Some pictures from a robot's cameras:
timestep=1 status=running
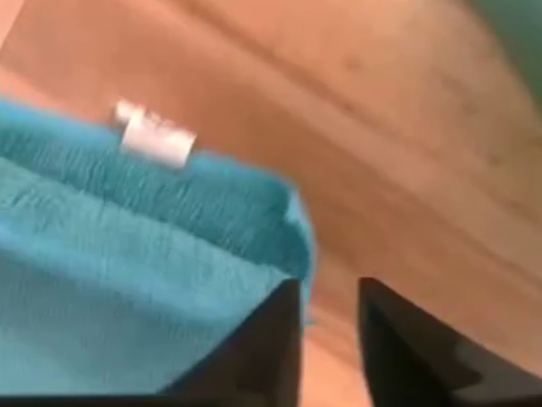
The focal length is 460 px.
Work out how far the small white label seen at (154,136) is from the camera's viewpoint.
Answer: about 14.7cm
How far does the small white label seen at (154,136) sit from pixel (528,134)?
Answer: about 12.4cm
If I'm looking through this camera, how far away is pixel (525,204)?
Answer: about 15.6cm
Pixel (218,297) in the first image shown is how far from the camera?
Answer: about 14.3cm
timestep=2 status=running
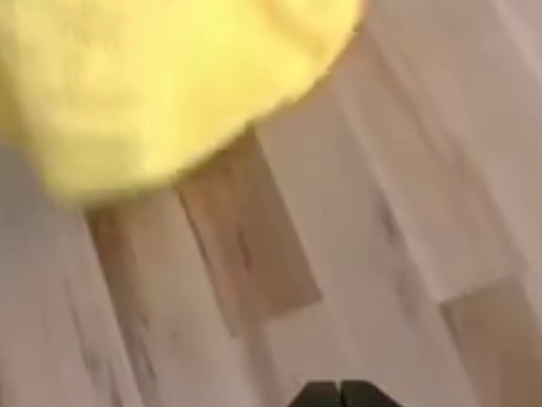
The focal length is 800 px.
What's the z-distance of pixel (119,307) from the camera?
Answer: about 34.7cm
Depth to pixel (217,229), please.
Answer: about 36.0cm
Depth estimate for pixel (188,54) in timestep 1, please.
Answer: about 14.7cm
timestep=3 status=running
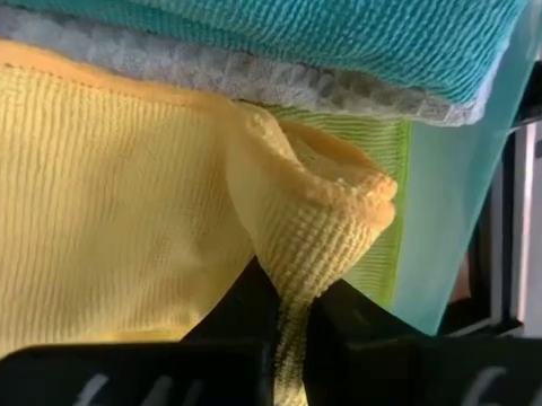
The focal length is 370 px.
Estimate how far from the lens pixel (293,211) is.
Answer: about 8.1cm
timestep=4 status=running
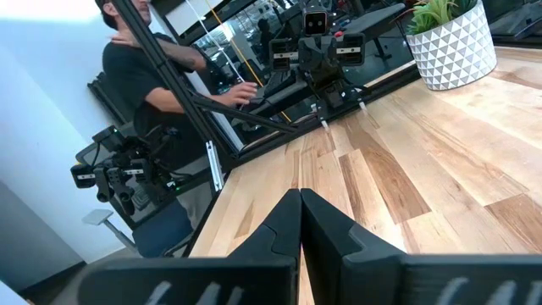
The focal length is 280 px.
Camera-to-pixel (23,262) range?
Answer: about 318.3cm
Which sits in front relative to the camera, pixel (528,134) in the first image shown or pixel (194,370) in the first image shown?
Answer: pixel (194,370) in the first image shown
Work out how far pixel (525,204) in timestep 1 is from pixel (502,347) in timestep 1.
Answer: about 5.2cm
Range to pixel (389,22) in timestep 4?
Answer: about 102.2cm
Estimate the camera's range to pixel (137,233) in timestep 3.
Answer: about 11.0cm
